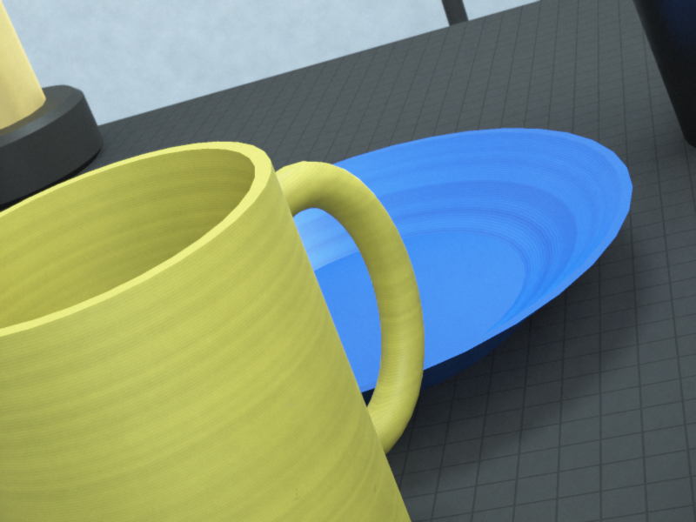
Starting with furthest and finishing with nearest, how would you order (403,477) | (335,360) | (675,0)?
(675,0)
(403,477)
(335,360)

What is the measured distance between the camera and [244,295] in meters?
0.208

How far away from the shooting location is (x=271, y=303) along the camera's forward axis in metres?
0.213

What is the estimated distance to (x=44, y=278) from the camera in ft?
0.854

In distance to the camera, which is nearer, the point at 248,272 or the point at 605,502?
the point at 248,272

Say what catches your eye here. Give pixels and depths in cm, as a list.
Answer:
- mug (197,347): 20.3 cm

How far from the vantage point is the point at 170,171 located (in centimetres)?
25.6

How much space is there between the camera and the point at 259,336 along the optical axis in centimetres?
21.1

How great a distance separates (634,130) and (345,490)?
0.265 meters

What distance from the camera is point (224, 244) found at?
0.204 m

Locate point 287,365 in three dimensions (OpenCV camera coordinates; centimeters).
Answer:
(-1.0, 1.8, 21.6)

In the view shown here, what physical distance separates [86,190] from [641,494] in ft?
0.440

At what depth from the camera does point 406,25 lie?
3.657 metres

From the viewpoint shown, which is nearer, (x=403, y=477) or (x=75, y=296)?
(x=75, y=296)

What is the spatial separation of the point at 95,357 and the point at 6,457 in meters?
0.026

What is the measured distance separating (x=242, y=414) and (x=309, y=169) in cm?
7.0

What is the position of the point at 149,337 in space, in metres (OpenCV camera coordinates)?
(-0.031, 0.012, 0.198)

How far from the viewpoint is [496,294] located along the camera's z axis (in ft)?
1.216
